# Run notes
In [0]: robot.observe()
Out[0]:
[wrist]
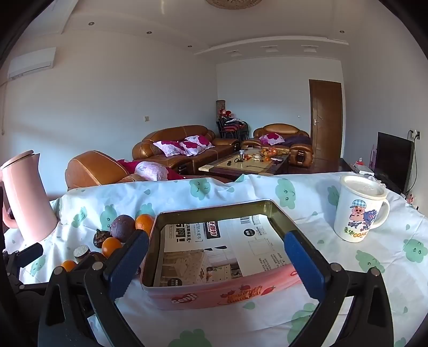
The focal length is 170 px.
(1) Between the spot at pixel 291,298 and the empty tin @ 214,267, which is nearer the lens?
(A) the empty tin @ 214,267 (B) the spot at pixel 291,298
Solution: B
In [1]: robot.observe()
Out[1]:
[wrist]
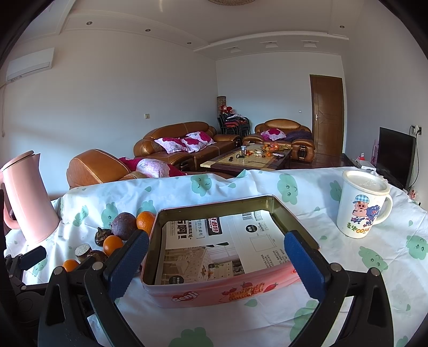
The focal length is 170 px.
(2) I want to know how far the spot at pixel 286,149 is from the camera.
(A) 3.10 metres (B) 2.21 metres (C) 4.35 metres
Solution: B
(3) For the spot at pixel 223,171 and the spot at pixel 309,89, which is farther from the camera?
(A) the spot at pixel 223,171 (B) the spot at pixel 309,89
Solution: B
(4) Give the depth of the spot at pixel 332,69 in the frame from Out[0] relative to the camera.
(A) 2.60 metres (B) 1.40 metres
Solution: A
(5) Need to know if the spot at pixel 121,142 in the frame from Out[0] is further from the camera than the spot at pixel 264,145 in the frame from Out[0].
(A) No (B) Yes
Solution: A
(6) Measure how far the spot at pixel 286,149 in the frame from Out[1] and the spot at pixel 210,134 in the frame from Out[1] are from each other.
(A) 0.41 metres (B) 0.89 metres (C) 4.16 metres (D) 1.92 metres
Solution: D
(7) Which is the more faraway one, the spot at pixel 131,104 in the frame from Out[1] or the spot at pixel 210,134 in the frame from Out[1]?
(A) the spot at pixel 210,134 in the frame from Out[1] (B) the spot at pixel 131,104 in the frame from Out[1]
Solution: A
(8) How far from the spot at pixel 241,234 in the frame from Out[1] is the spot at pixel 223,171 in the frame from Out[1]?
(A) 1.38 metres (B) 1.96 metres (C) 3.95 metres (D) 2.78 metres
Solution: A
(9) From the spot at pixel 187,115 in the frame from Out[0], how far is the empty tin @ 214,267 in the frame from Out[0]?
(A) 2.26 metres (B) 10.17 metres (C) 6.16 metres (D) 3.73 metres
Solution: D
